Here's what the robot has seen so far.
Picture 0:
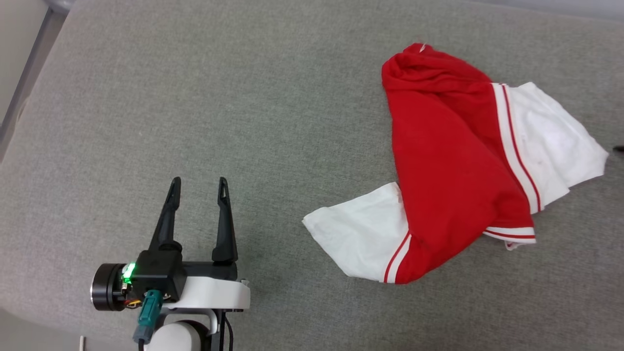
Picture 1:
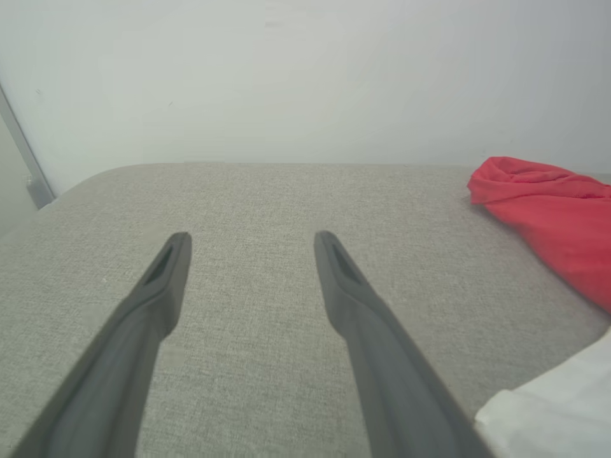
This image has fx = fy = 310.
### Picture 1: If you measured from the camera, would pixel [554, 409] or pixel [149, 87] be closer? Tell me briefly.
Pretty sure it's pixel [554, 409].

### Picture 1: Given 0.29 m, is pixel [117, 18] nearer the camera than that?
No

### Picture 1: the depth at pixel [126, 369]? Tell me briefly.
About 0.06 m from the camera.

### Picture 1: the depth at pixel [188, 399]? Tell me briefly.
It's roughly 0.17 m from the lens.

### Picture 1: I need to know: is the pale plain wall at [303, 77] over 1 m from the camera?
No

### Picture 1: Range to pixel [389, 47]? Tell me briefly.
I'd estimate 0.50 m.

